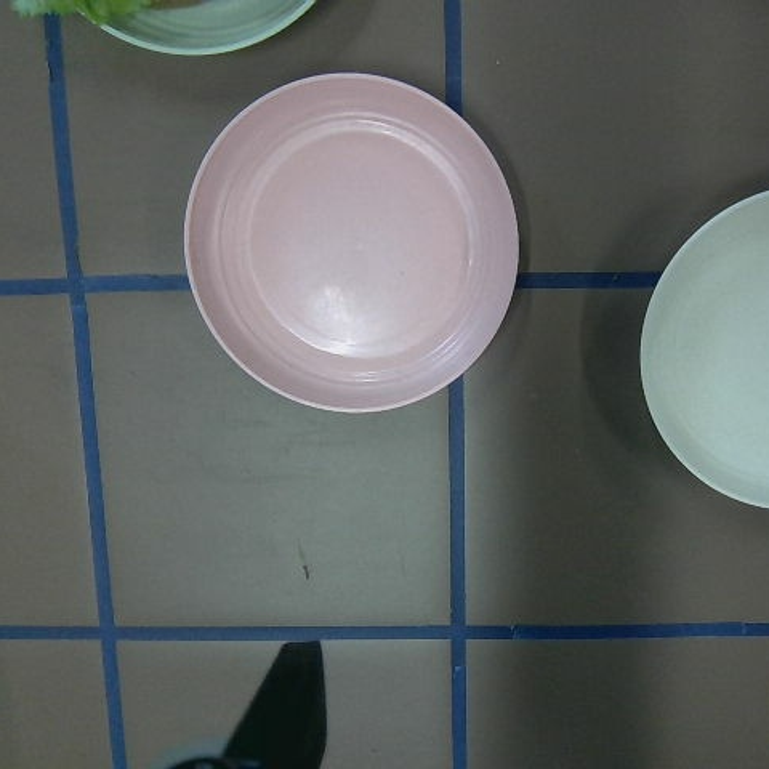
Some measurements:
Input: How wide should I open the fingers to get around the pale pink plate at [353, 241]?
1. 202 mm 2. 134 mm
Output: 1. 202 mm
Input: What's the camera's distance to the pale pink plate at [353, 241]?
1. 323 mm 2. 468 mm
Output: 2. 468 mm
